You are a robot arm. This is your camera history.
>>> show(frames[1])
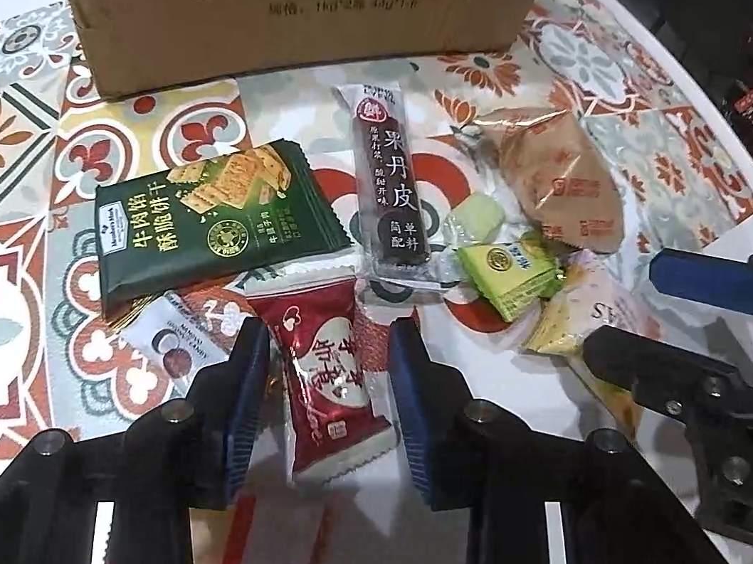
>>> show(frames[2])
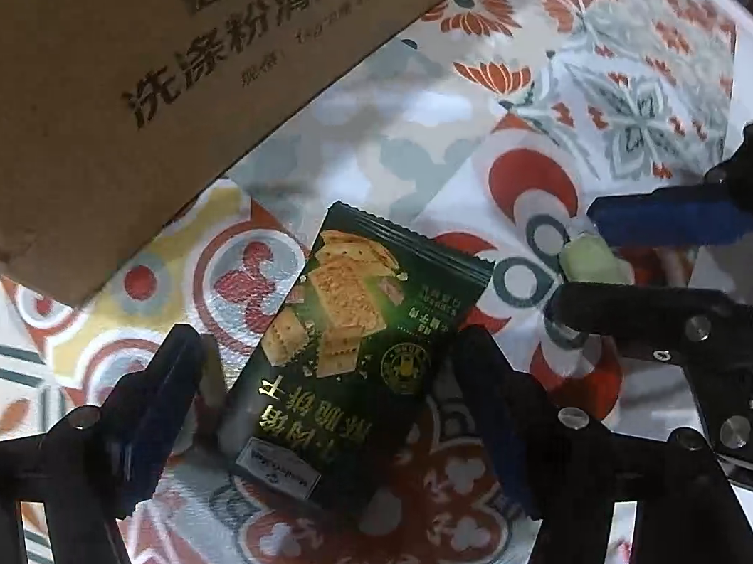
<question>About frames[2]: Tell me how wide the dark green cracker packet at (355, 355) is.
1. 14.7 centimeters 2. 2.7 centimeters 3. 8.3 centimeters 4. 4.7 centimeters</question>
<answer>4</answer>
